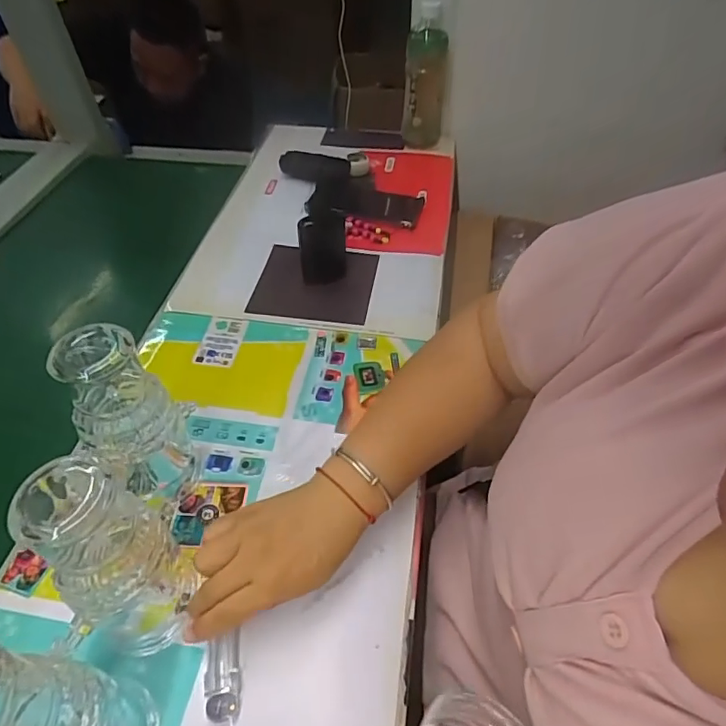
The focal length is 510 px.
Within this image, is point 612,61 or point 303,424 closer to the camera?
point 303,424

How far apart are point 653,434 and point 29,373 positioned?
0.81m

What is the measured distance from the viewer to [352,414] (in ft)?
1.71

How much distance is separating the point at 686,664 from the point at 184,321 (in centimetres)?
54.9

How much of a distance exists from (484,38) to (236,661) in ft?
3.02

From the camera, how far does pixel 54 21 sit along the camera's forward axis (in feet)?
2.63

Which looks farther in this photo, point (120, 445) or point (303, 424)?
point (303, 424)

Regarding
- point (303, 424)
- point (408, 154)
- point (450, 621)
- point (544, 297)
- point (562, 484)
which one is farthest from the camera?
point (408, 154)

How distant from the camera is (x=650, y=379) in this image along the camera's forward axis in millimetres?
255

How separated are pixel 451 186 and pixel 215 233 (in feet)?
1.24

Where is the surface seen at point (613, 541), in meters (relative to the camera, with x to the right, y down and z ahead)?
(0.123, 0.088, 0.252)

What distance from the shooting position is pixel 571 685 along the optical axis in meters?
0.26

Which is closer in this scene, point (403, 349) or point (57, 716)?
point (57, 716)

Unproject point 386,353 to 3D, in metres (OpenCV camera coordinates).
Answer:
(0.026, -0.010, 0.576)

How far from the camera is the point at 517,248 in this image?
3.113 feet

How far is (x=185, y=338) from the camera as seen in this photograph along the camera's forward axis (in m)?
0.58

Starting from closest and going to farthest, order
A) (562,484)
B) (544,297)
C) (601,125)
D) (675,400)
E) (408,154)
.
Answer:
(675,400), (562,484), (544,297), (408,154), (601,125)

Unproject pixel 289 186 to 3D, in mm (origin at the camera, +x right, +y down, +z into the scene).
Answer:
(-119, -283, 827)

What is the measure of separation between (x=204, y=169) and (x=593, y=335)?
0.82m

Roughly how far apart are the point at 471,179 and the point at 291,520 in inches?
31.70

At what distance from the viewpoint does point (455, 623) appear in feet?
1.41

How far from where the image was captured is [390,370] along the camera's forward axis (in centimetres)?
56.2

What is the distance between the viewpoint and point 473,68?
86.5cm
